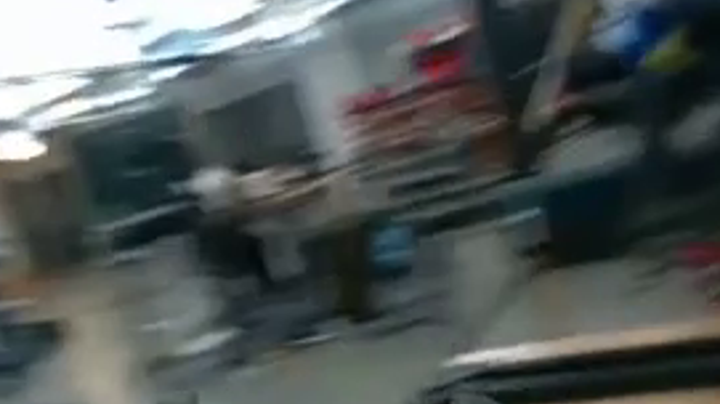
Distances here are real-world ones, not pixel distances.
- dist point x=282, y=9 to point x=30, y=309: 200 cm
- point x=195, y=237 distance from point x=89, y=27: 142 cm
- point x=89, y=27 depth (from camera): 469 cm
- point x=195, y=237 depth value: 417 cm
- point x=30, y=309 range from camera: 409 cm
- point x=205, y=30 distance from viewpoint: 460 cm
